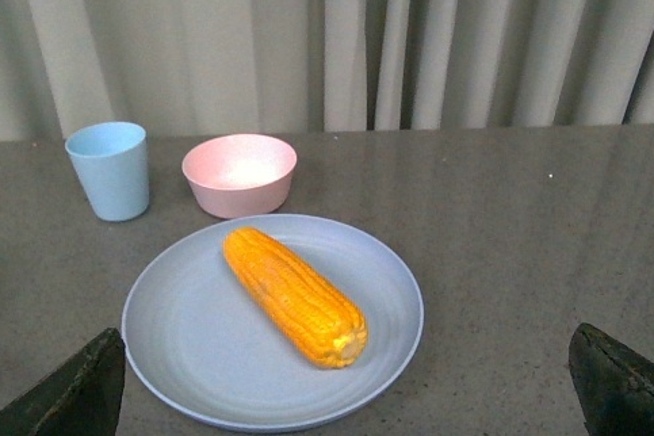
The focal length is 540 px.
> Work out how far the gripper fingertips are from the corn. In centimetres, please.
29.0
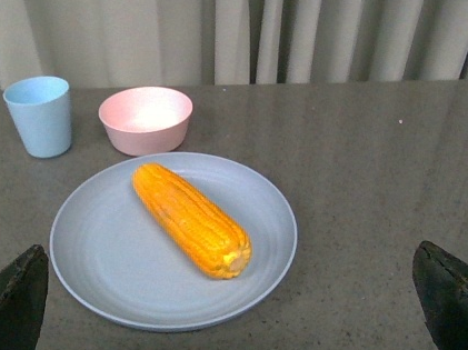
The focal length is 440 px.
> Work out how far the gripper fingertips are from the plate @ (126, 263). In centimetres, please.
31.5
